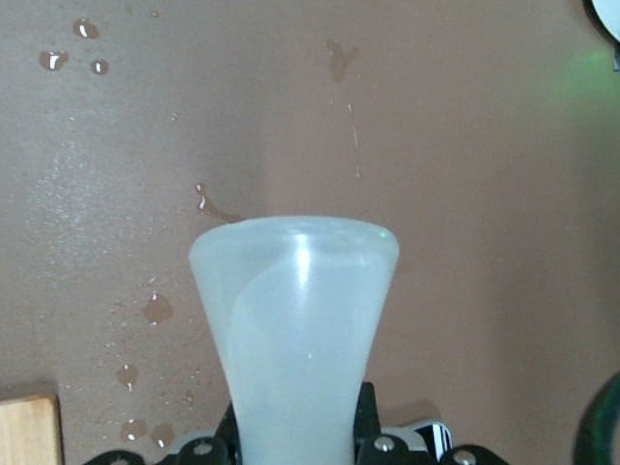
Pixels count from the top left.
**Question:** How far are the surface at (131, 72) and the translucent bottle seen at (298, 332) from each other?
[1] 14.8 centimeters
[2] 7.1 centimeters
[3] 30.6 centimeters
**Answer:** 3

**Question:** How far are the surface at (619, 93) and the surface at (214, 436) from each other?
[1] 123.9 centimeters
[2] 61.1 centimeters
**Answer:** 2

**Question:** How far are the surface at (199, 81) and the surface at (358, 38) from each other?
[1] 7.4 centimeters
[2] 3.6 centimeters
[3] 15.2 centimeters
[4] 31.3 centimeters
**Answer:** 3

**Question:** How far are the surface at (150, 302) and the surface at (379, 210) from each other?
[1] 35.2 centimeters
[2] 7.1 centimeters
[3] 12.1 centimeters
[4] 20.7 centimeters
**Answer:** 4

